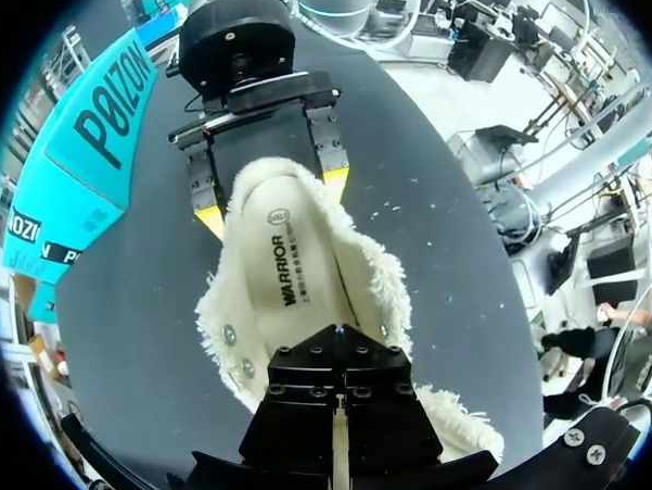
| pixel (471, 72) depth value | 1228 mm |
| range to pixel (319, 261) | 165 mm |
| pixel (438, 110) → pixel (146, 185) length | 1617 mm |
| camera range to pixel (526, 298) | 611 mm |
